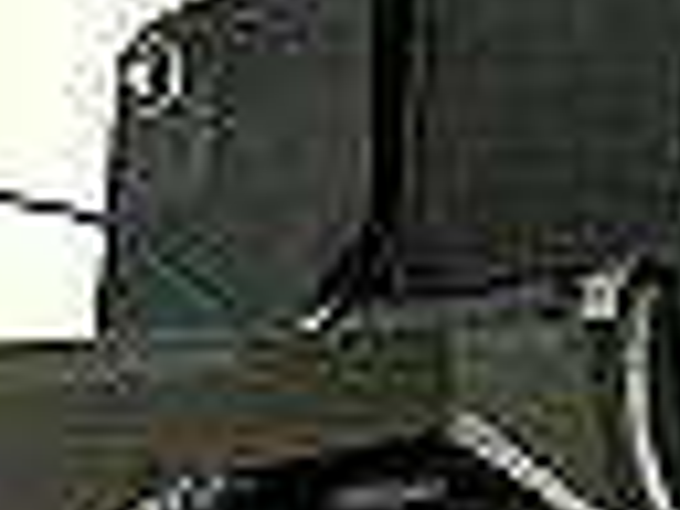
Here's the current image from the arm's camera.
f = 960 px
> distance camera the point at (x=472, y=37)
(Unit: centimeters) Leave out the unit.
56.7
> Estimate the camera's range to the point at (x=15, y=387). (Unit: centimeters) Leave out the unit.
20.2
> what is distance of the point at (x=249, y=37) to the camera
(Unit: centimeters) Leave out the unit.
63.0
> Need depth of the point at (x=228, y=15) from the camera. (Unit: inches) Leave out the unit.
25.4
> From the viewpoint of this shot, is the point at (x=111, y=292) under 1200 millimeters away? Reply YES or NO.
YES
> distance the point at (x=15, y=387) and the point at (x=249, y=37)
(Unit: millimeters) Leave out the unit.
459
